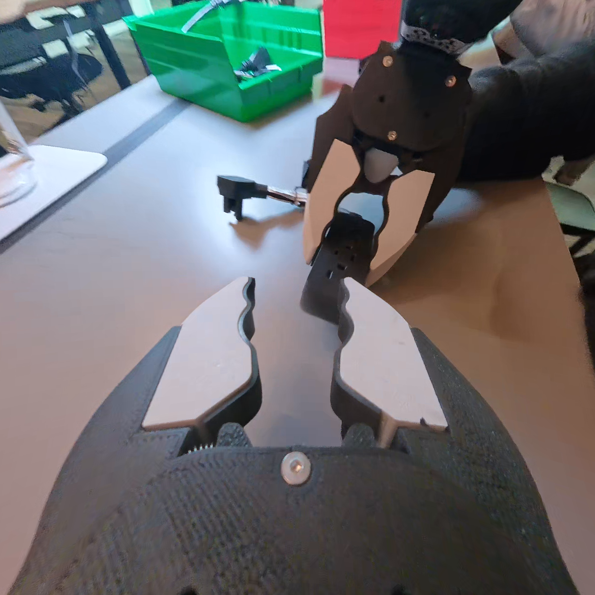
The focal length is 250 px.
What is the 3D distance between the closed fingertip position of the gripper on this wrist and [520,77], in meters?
0.316

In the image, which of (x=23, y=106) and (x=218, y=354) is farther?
(x=23, y=106)

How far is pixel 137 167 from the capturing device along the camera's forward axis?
0.359 m

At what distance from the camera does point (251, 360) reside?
78 millimetres

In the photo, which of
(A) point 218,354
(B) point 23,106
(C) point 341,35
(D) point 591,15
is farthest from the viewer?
(B) point 23,106

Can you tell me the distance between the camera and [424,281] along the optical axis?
22.8 centimetres

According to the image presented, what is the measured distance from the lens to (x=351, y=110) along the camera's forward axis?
0.559ft

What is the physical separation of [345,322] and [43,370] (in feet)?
0.794

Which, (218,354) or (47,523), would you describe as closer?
(47,523)

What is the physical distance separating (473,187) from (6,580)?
0.494 meters

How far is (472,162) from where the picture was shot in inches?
11.37

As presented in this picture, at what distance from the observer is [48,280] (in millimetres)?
246

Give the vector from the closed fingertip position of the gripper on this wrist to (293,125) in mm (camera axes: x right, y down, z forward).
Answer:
(-7, -279, 273)

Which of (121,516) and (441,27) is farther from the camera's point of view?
(441,27)

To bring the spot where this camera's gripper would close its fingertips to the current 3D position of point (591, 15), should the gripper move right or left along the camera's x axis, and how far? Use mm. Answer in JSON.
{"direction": "right", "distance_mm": 751}

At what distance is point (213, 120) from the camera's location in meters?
0.438

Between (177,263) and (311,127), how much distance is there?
324mm

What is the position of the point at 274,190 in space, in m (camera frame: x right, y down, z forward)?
(-0.025, -0.117, 0.273)

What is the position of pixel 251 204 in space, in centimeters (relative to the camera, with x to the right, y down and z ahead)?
(-5.5, -11.3, 30.2)

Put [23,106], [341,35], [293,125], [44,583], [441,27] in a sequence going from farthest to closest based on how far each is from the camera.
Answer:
[23,106]
[341,35]
[293,125]
[441,27]
[44,583]

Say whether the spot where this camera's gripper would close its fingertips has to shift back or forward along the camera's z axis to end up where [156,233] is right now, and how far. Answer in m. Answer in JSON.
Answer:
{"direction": "forward", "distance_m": 0.135}

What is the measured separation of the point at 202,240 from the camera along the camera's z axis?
0.270 metres

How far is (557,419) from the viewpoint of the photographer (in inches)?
6.41

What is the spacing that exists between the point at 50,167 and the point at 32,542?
44.5cm

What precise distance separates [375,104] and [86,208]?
344 millimetres

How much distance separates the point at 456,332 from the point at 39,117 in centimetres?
353.3

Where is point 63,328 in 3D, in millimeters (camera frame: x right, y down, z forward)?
(-202, 26, 215)
